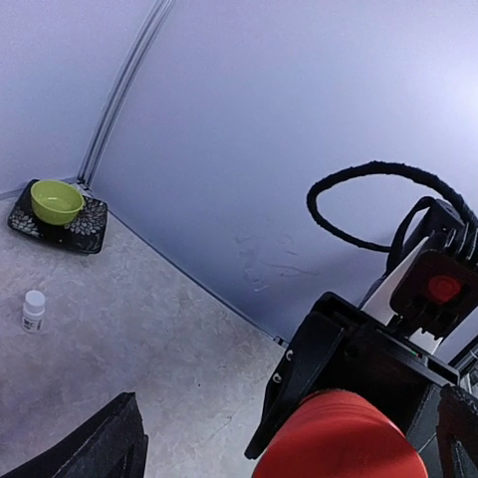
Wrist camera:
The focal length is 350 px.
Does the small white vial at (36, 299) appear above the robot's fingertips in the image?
Yes.
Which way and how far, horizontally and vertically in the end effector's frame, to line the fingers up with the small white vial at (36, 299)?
Left 13.2 in and down 6.1 in.
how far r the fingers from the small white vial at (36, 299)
About 17.6 in.
